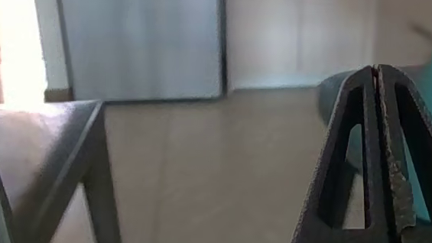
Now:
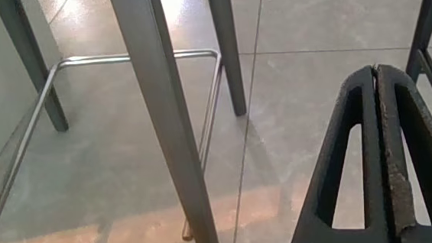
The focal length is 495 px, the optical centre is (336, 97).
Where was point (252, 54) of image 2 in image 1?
out of view
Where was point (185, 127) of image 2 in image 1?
out of view
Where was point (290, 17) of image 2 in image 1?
[190, 231]
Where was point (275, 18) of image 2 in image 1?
[173, 233]
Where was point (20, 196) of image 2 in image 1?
out of view
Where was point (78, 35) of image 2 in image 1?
out of view
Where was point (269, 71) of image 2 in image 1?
out of view
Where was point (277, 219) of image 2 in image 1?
out of view
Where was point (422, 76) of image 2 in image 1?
out of view
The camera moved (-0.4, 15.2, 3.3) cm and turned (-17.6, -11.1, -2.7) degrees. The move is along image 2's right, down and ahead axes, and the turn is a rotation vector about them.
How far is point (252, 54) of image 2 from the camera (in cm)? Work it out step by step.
In image 1: out of view, so can't triangulate
Estimated depth ≈ 131.6 cm
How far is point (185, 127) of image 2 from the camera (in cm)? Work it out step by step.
In image 1: out of view, so can't triangulate
Estimated depth ≈ 60.5 cm
